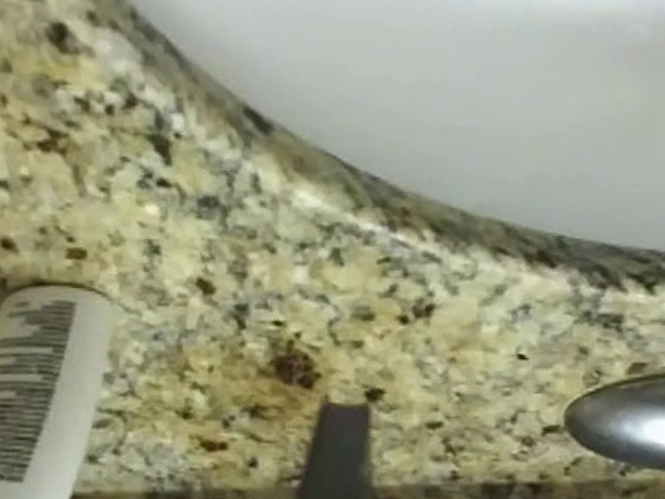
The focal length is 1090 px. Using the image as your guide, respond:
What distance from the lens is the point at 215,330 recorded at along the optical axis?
0.373 metres

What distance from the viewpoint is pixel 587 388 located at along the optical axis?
37.4cm

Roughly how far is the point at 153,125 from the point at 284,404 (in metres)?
0.131

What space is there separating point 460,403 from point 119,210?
13.8 cm

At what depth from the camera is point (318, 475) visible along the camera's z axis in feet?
0.438

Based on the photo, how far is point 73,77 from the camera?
0.301 meters

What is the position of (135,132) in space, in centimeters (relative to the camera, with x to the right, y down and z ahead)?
(-5.3, -3.2, 31.2)

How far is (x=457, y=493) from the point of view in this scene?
425 millimetres

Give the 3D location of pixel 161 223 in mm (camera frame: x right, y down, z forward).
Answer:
(-50, -7, 338)

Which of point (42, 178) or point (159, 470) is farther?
point (159, 470)

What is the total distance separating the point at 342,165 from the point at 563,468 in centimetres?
16.3

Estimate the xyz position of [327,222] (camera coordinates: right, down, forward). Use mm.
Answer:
(-1, -8, 329)

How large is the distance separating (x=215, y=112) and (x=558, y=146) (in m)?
0.100

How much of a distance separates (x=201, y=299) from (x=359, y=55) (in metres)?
0.103

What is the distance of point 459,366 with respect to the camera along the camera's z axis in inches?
14.69

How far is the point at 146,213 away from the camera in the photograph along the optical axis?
1.101ft

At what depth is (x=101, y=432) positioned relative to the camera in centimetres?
42.6

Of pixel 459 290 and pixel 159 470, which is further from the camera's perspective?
pixel 159 470

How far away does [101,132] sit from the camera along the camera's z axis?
314 mm

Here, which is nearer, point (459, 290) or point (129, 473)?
point (459, 290)

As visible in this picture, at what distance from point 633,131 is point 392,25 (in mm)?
79
